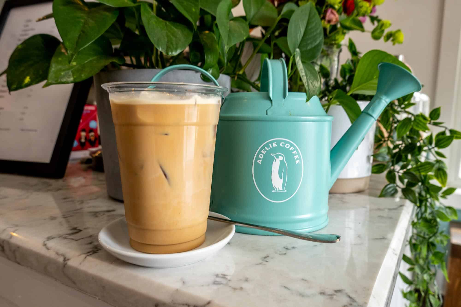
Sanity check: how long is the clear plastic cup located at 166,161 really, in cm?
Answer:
13.3 centimetres
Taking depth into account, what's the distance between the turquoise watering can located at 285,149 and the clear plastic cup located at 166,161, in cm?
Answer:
12.0 centimetres
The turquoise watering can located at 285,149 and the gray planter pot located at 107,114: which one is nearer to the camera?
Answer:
the turquoise watering can
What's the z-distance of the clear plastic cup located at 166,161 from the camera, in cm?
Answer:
32.3 centimetres
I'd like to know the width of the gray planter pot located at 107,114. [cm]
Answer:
15.4 centimetres
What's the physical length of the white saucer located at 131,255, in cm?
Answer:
10.1 centimetres
